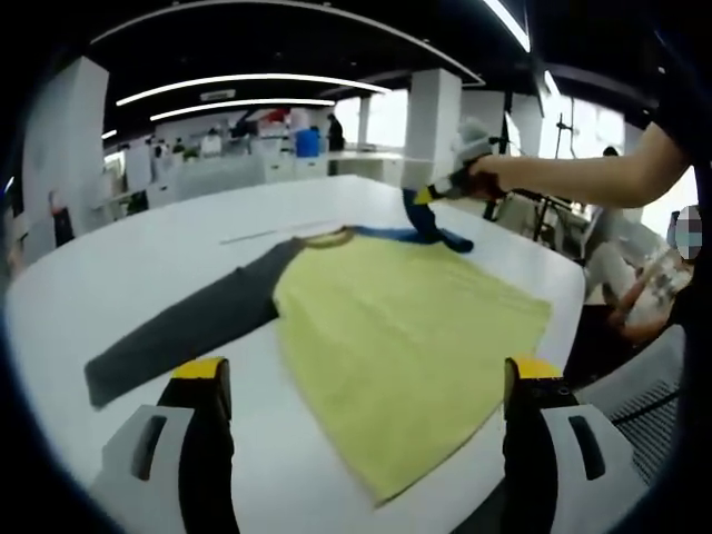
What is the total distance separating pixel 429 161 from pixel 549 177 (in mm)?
4019

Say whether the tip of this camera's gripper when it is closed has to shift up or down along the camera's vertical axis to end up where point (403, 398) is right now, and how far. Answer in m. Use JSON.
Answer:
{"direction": "down", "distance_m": 0.074}

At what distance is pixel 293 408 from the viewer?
0.556 feet

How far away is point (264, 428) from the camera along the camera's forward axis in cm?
14.7

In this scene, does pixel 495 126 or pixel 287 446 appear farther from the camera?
pixel 495 126

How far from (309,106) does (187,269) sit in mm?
6906

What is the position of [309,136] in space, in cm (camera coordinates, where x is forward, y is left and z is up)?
(239.0, 63.7, 143.0)

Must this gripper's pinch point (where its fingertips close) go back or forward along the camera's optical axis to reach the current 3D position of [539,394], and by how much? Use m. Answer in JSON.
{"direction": "back", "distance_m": 0.067}

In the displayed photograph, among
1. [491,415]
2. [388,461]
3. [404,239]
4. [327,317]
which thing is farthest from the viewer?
[404,239]

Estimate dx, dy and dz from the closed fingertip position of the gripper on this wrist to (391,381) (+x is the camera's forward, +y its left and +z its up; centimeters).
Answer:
(7.9, -2.7, -6.3)

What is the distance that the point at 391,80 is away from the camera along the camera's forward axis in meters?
4.392

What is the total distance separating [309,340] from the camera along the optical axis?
0.237 meters

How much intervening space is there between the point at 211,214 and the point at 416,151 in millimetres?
4348

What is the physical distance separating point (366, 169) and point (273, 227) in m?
2.938

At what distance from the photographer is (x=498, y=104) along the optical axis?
342.5cm

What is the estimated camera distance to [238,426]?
5.58 inches

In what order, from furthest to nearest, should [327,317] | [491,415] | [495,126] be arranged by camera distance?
[495,126] → [327,317] → [491,415]

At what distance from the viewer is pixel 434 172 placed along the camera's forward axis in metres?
4.057

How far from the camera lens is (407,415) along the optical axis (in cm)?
17.1

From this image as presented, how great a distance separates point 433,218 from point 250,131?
6.489 meters

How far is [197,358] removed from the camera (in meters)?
0.193

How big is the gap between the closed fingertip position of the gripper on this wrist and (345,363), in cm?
10.9

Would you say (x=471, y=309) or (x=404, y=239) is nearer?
(x=471, y=309)

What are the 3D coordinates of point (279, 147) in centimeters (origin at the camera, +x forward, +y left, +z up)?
(209.4, 87.0, 115.5)

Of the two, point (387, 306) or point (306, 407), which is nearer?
point (306, 407)

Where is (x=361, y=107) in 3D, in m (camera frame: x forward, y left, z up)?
(5.491, 0.122, 4.205)

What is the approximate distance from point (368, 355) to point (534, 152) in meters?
4.878
